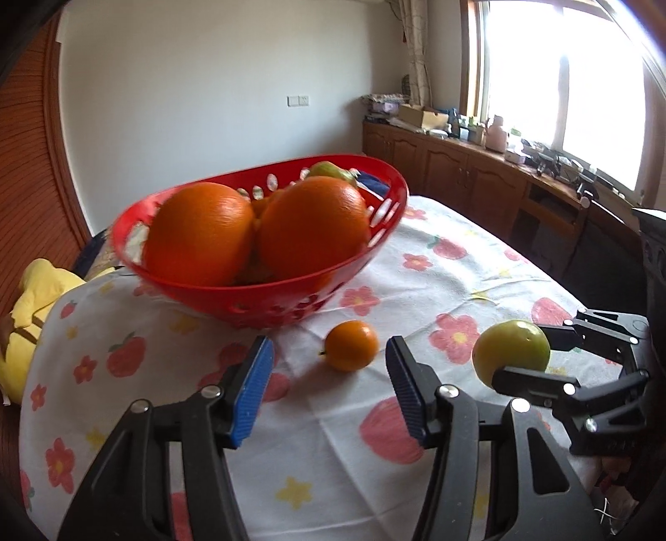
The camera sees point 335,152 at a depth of 2111 mm.
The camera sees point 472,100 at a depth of 1360 mm.
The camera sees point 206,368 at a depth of 173 mm.
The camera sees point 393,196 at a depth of 203 mm.
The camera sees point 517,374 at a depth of 105 mm.
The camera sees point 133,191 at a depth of 1525 mm.
